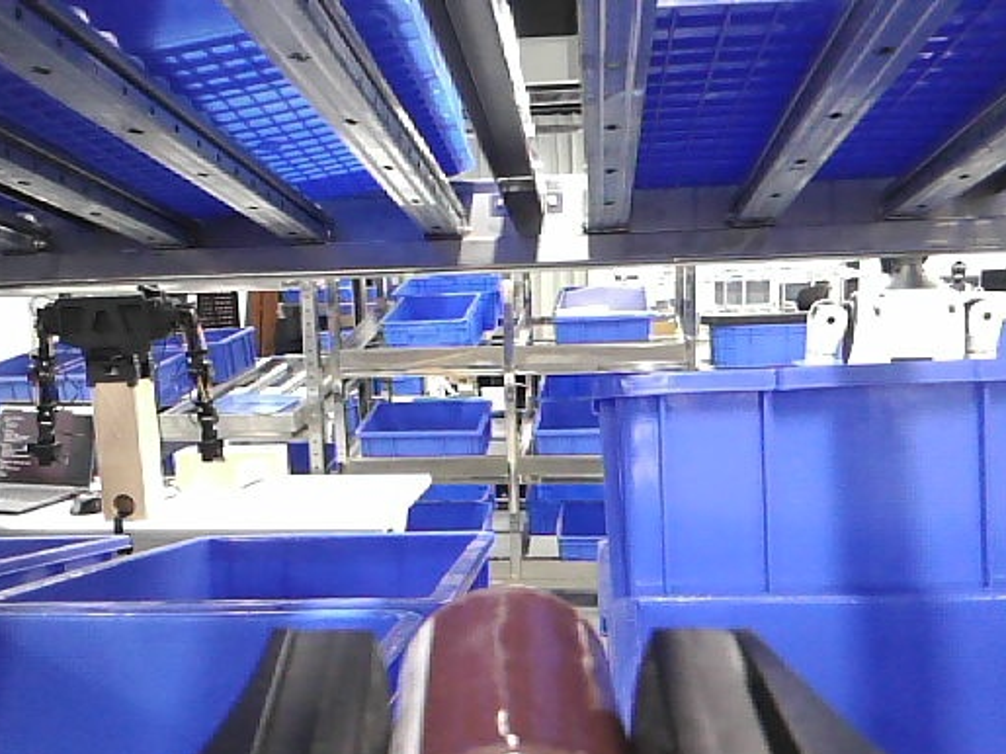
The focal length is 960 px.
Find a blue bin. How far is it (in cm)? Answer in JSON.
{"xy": [897, 477], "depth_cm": 60.1}
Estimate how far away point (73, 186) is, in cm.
81.0
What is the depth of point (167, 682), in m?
0.64
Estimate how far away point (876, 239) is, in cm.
92.9
